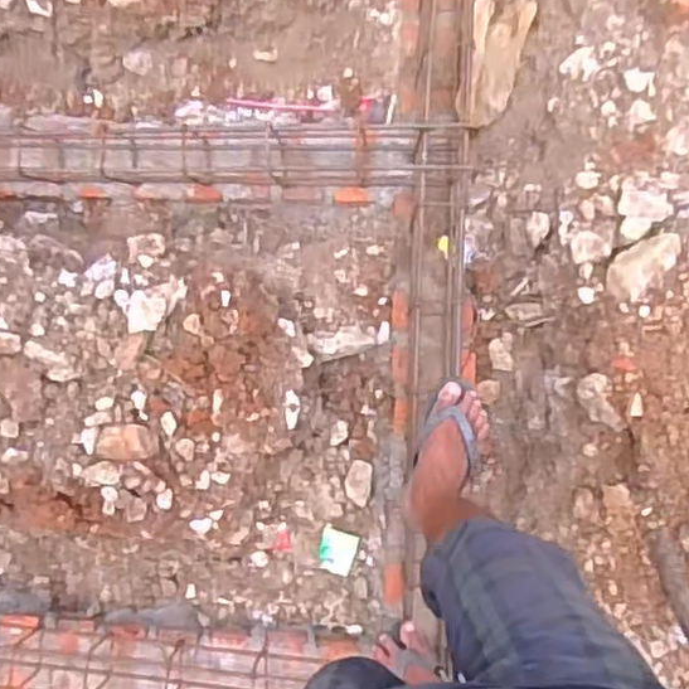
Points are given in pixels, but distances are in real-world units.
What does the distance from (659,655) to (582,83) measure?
3.133 ft

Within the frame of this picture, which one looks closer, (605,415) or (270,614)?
(605,415)

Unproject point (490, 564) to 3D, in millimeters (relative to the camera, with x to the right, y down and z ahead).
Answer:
(143, 218, 807)

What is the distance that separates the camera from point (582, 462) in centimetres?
135.8

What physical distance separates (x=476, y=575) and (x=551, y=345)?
71.9cm

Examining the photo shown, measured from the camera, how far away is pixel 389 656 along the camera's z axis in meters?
1.276

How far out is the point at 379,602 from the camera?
1501 millimetres

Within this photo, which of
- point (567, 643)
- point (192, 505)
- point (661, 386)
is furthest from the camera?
point (192, 505)

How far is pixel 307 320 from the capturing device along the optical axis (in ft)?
4.943

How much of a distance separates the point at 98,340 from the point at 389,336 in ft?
1.792

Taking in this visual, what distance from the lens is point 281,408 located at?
1.409 m

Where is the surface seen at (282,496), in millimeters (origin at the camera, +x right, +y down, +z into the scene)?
(-116, 283, 1504)

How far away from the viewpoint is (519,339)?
4.907 feet

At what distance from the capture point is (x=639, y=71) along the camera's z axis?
138.6 centimetres

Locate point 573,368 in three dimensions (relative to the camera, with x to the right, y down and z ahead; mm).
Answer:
(380, 41, 1374)

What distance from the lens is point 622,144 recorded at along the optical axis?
1.389 m

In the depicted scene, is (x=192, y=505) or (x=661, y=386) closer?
(x=661, y=386)

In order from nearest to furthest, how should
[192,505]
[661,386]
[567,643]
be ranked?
[567,643] → [661,386] → [192,505]

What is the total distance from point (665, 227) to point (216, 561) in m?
0.986

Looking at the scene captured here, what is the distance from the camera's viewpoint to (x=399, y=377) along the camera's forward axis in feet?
4.991

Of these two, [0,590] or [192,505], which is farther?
[0,590]

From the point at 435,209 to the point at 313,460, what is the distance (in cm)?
51.6

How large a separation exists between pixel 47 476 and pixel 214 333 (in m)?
0.349
